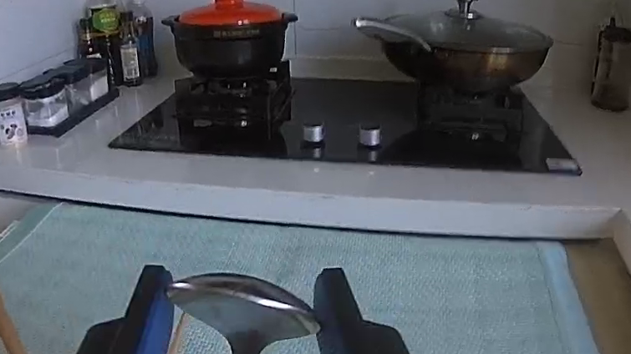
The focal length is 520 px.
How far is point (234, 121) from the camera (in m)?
0.897
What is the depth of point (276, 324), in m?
0.117
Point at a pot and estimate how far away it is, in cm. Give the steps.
Location: (232, 38)
Edge pixels: (173, 35), (285, 35)
Size in pixels = 285 - 173 = 112 px
Physical size ≈ 20.1 cm
Depth = focal length * physical size / size in pixels = 520 * 20.1 / 112 = 93.3 cm
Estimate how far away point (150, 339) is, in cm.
9.5
